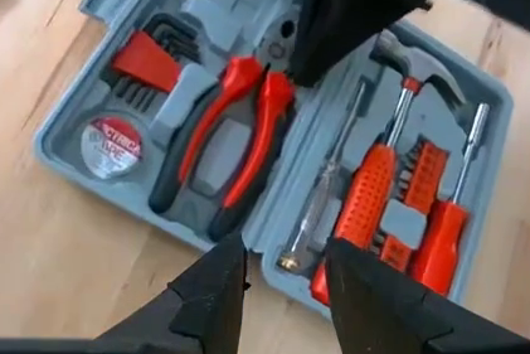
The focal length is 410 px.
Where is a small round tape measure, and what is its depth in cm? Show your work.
Position in the image: (112, 146)
Edge pixels: (81, 155), (140, 138)
Span in the image = sqrt((140 - 81)^2 + (155 - 138)^2) = 61 px
True span: about 3.1 cm
Distance from the camera = focal length * true span / span in the image = 410 * 3.1 / 61 = 20.8 cm
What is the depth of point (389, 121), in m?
0.264
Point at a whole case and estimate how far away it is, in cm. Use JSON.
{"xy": [272, 127], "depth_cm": 23.7}
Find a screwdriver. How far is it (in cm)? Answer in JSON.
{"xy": [439, 247], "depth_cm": 24.9}
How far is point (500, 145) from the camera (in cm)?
27.9
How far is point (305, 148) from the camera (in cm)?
24.0
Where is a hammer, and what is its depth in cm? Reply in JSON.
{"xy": [412, 71], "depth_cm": 27.6}
